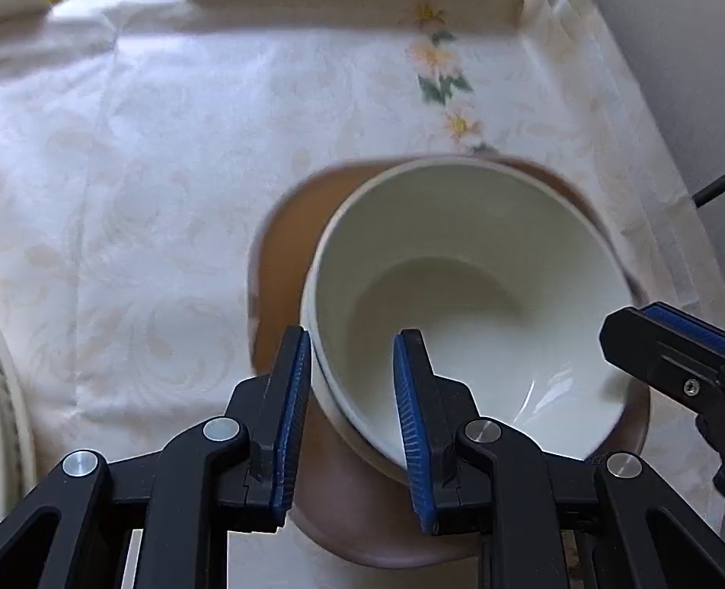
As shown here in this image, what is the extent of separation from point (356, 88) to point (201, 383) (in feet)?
0.57

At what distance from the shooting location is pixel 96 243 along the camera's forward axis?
19.3cm

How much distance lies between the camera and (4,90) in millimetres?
202

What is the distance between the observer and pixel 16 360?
16.9cm

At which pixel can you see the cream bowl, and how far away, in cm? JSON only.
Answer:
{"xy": [467, 307], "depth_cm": 15.0}

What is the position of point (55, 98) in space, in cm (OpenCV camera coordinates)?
(-17.7, -10.5, 20.7)

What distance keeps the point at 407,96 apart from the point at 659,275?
0.17 meters

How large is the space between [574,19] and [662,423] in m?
0.24

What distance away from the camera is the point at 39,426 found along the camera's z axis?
0.537 ft

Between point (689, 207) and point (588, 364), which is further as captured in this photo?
point (689, 207)

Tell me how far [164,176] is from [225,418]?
6.45 inches

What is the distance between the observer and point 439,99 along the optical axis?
9.70 inches

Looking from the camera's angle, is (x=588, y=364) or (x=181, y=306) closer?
(x=588, y=364)

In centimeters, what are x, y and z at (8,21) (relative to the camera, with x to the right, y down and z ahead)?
(-24.2, -17.3, 20.6)

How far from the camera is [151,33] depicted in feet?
0.74

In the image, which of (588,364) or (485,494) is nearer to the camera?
(485,494)

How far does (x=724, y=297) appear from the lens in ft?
0.59

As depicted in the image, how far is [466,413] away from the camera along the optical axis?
8.7cm
